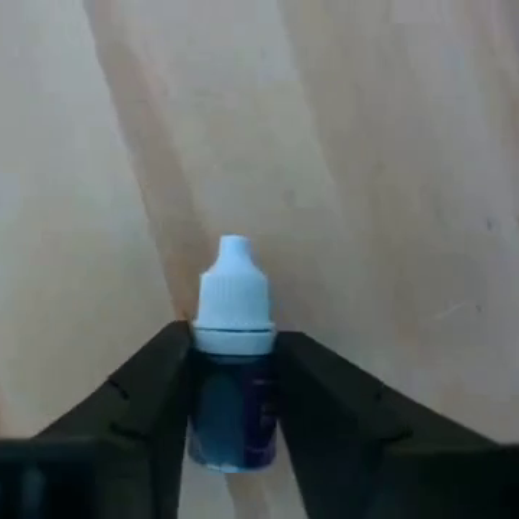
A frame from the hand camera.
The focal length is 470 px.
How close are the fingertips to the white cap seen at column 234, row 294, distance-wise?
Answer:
The white cap seen at column 234, row 294 is 2 centimeters away.
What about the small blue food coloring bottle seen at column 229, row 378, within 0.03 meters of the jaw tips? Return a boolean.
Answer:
True
